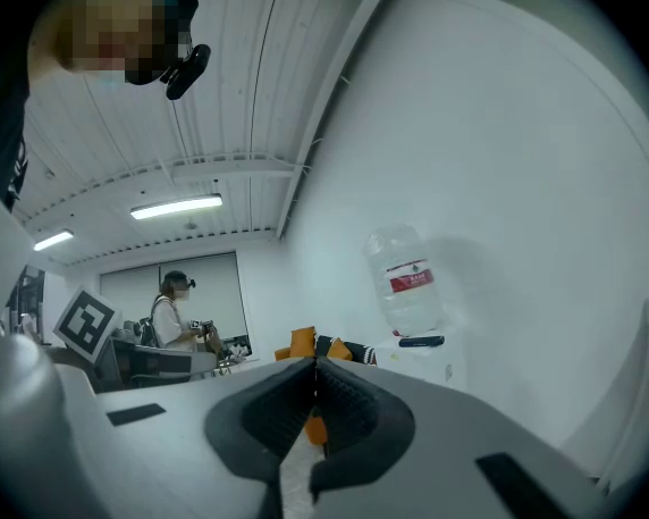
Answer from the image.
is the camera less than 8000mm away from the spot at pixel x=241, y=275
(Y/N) Y.
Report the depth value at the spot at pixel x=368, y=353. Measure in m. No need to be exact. 1.23m.
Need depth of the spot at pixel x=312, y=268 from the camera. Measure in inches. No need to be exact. 93in.
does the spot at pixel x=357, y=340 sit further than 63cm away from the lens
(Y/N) Y.
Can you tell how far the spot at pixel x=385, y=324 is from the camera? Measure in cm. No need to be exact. 114cm.
